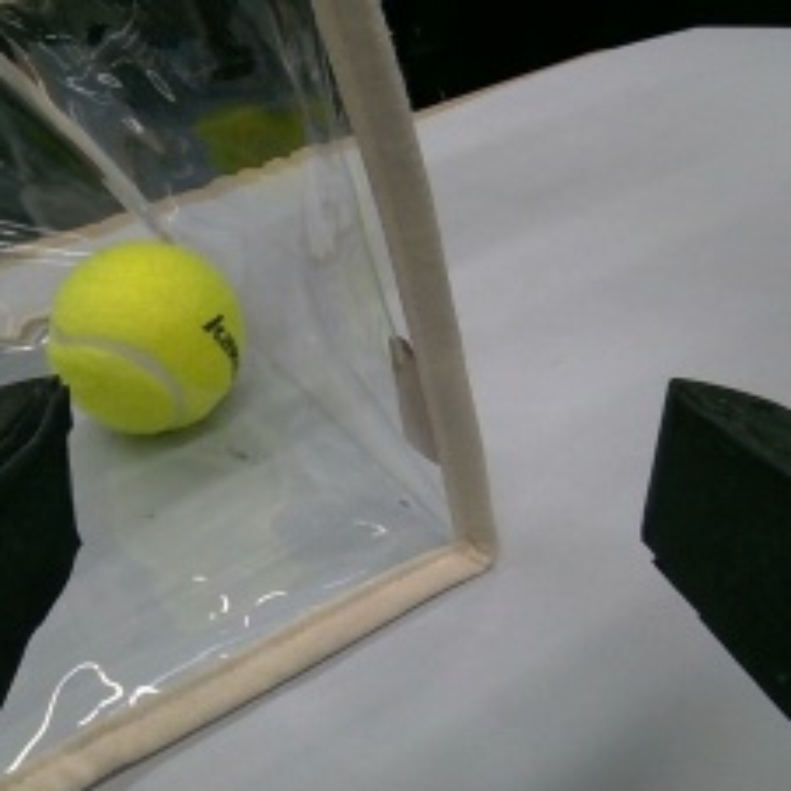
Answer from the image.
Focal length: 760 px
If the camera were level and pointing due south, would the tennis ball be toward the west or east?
east
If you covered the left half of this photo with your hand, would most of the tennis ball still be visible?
no
